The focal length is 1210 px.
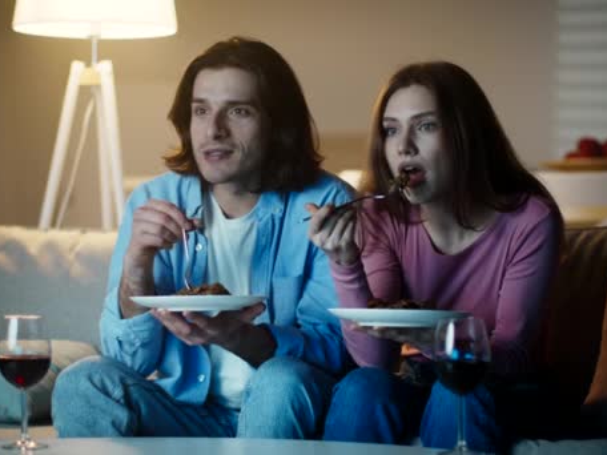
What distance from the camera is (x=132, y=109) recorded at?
20.1 feet

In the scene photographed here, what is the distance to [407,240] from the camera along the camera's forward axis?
229cm

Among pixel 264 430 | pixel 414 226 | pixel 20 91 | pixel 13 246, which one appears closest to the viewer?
pixel 264 430

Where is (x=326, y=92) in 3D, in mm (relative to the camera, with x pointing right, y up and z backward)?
(118, 683, -6093)

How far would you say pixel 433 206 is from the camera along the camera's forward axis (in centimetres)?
228

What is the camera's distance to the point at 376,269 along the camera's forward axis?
225cm

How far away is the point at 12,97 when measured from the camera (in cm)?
520

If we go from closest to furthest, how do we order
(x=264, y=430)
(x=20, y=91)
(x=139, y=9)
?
(x=264, y=430) < (x=139, y=9) < (x=20, y=91)

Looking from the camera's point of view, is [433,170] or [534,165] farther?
[534,165]

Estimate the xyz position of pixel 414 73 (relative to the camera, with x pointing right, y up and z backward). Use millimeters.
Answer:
(209, 289, -2262)

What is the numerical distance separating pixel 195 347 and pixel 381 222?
1.41ft

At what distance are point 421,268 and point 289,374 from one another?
0.42 metres

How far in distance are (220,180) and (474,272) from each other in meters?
0.50

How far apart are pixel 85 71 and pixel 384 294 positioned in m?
2.04

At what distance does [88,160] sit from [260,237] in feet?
12.9

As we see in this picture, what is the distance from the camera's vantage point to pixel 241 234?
2.29 metres

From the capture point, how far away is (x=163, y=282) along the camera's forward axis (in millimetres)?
2292

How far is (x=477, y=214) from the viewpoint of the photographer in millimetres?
2233

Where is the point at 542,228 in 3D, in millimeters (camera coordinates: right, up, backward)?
(426, -1, -2141)

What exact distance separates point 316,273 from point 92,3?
5.68 ft

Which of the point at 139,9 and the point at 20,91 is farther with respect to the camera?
the point at 20,91

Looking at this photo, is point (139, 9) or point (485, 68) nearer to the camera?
point (139, 9)

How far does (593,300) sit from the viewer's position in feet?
7.80
